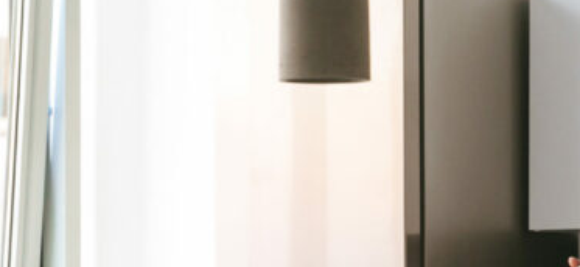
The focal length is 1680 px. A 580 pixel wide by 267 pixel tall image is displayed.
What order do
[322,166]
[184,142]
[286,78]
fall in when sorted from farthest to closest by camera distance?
[184,142] → [322,166] → [286,78]

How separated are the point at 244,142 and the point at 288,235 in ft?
0.80

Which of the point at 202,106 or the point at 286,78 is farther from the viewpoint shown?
the point at 202,106

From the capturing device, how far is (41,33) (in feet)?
13.7

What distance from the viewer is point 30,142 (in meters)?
4.18

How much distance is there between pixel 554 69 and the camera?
3.71m

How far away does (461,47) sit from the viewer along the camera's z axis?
3.67 m

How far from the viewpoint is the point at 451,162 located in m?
3.63

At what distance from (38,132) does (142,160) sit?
355mm

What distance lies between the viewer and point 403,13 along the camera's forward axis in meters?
3.57

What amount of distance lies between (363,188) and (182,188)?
955 mm

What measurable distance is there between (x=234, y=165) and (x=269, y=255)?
232 millimetres

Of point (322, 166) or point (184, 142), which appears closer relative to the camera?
point (322, 166)

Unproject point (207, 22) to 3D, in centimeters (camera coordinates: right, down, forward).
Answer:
(-22, -29, 445)

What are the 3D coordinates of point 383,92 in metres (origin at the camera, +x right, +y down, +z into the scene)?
(0.20, -0.09, 3.60)

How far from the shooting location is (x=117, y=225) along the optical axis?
4.39 metres

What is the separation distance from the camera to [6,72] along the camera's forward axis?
4.19 m

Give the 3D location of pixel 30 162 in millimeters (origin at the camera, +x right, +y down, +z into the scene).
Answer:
(-637, 70, 4177)

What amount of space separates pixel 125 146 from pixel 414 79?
1.09 m

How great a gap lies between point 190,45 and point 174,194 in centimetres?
40

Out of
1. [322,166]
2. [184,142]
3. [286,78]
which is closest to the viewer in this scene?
[286,78]

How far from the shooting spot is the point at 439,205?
11.8ft

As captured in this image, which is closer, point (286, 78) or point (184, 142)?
point (286, 78)
